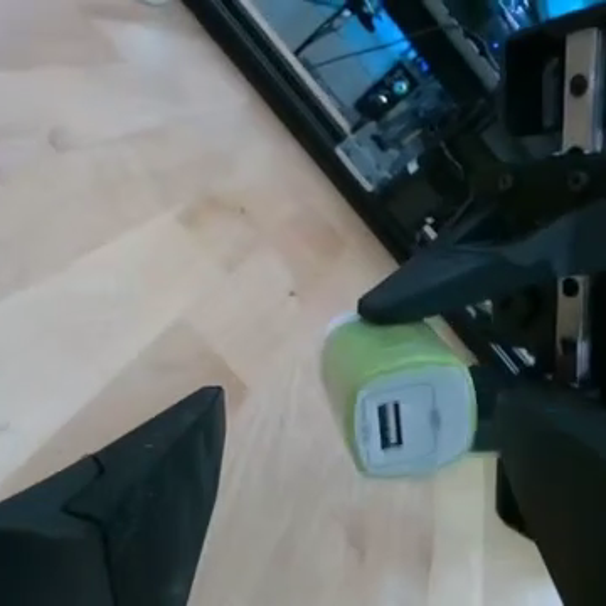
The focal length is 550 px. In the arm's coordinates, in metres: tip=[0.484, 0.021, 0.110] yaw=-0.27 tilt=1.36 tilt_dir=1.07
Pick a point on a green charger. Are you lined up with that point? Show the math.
Green charger: at (396, 391)
Spot straight below the gripper: (357, 403)
Offset right in the image ~ 0.006 m
Offset up in the image ~ 0.005 m
Image right, in the arm's axes = (cos(yaw), sin(yaw)) = (cos(-0.27), sin(-0.27)) = (0.964, -0.267)
Image up, in the arm's axes = (-sin(yaw), cos(yaw)) = (0.267, 0.964)
Move = offset right * image right + offset up * image up = 0.006 * (0.964, -0.267) + 0.005 * (0.267, 0.964) = (0.007, 0.003) m
Goal = tip + move = (0.484, 0.021) + (0.007, 0.003) = (0.491, 0.024) m
Length of the move = sqrt(0.007**2 + 0.003**2) = 0.008 m
Lined up (within 0.02 m)? 0.008 < 0.02, so yes
